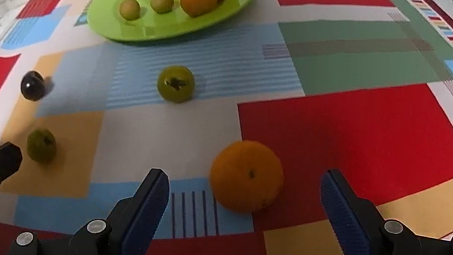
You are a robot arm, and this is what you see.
Input: Which is longer when measured in real life, the yellow-green fruit seen at [176, 81] or the large round orange seen at [246, 178]?
Options: the yellow-green fruit | the large round orange
Output: the large round orange
Input: relative to the green plate seen at [154, 26], is the large round orange seen at [246, 178] left or right in the picture?
Options: left | right
Output: right
Input: With the yellow-green fruit seen at [176, 81] as the goal, is the required motion of the large round orange seen at [246, 178] to the left or to the right in the image?
Options: left | right
Output: left
Input: Down or up: in the picture, where is the green plate seen at [154, 26] compared with the yellow-green fruit seen at [176, 81]?
Options: up | down
Output: up
Input: Depth relative to the camera, the large round orange seen at [246, 178] vs the green plate seen at [154, 26]: closer or farther?
Options: farther | closer
Output: closer
